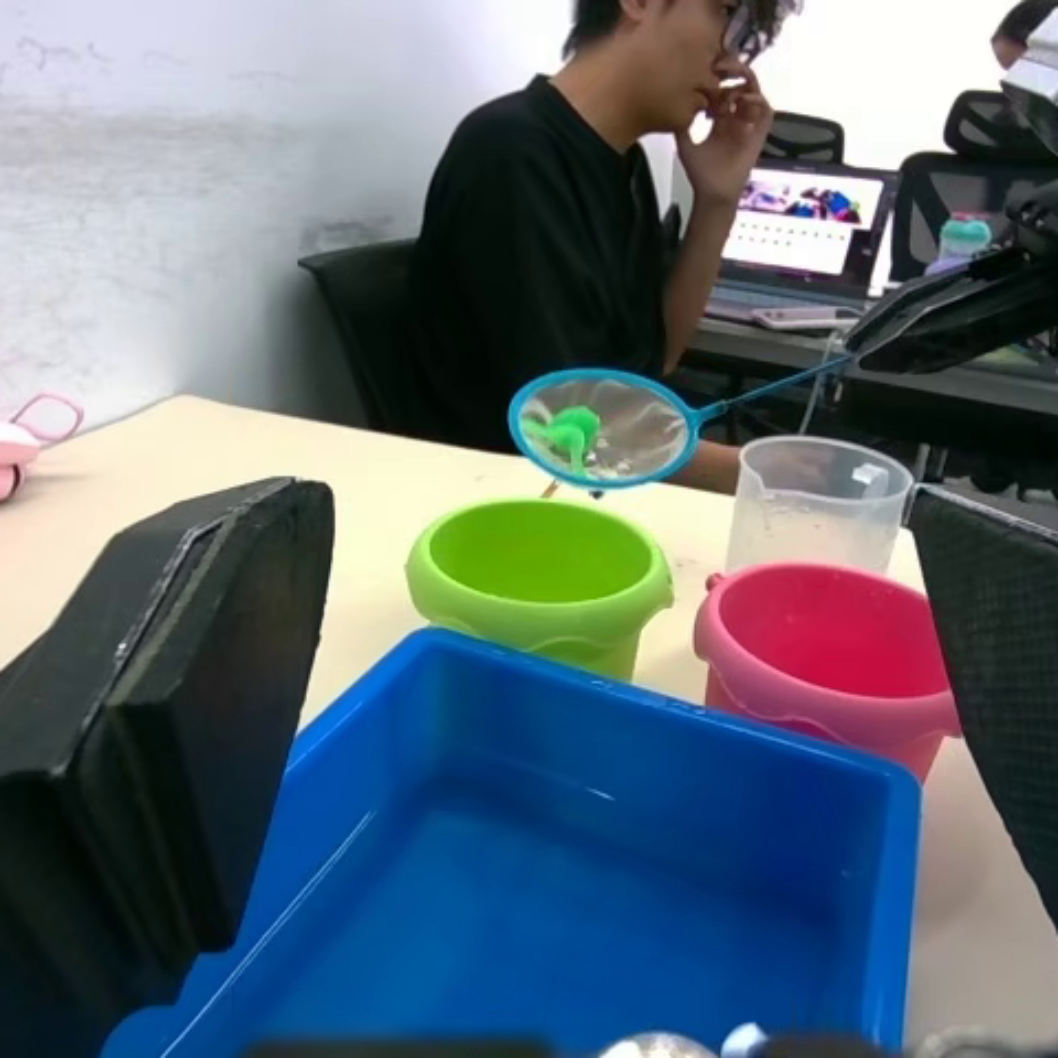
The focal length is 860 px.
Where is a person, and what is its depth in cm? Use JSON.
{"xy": [560, 245], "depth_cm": 86.5}
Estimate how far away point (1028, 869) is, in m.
0.08
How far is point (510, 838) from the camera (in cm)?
31.7
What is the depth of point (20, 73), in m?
0.62
